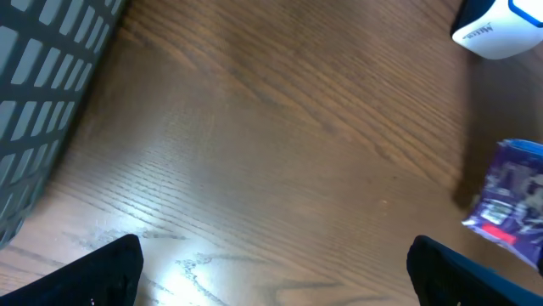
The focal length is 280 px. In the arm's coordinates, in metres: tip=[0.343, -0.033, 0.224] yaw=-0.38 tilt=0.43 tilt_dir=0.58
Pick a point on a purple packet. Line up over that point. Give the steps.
Purple packet: at (504, 219)
Going straight down, the gripper lands at: (221, 162)
Offset right in the picture ≈ 0.323 m
Offset up in the picture ≈ -0.066 m
Picture right, in the arm's axes = (cos(yaw), sin(yaw)) = (cos(-0.38), sin(-0.38)) = (0.929, -0.371)
Picture up, in the arm's axes = (-sin(yaw), cos(yaw)) = (0.371, 0.929)
Move = offset right * picture right + offset up * picture up = 0.323 * (0.929, -0.371) + (-0.066) * (0.371, 0.929) = (0.276, -0.181) m
New position = tip + move = (0.343, -0.033) + (0.276, -0.181) = (0.619, -0.214) m
Length of the move = sqrt(0.276^2 + (-0.181)^2) = 0.330 m
Lined up before the move (within 0.02 m)? 0.330 >= 0.02, so no
